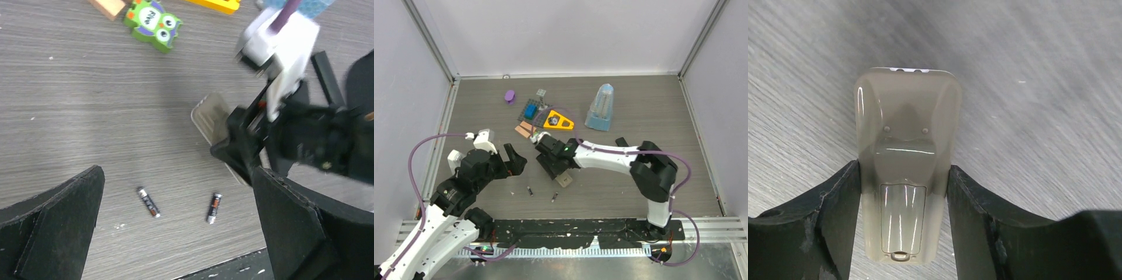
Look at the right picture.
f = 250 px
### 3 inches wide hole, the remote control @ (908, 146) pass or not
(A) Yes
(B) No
A

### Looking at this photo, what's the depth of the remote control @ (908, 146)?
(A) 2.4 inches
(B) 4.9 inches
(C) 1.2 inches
B

